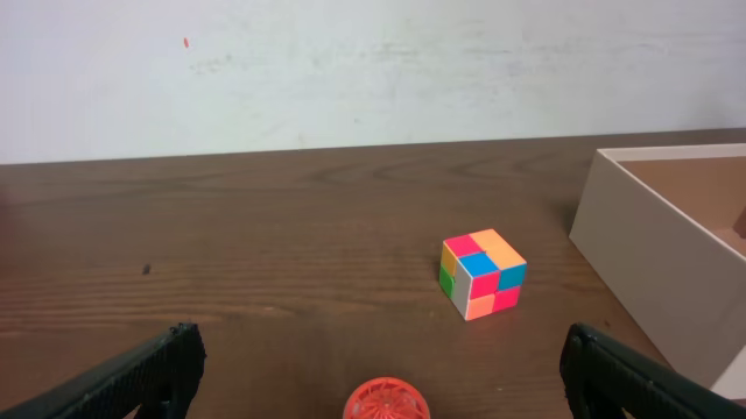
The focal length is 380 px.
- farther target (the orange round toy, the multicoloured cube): The multicoloured cube.
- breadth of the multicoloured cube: 0.076 m.
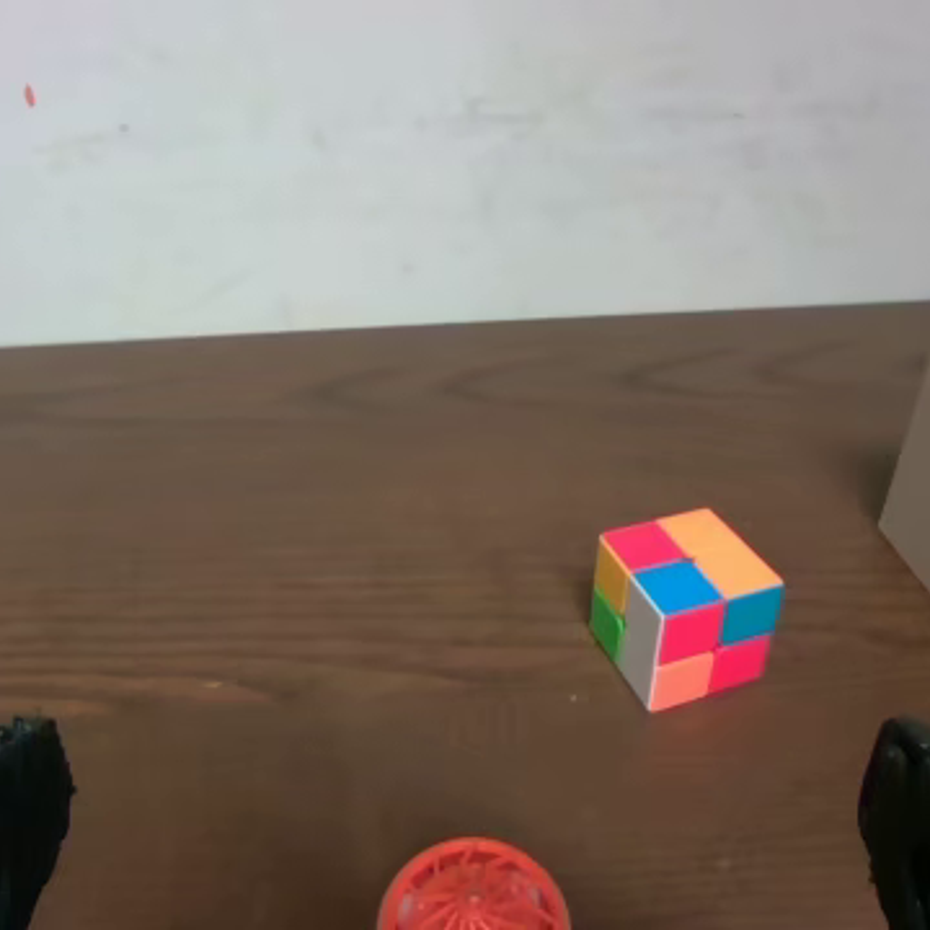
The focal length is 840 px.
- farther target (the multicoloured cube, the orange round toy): The multicoloured cube.
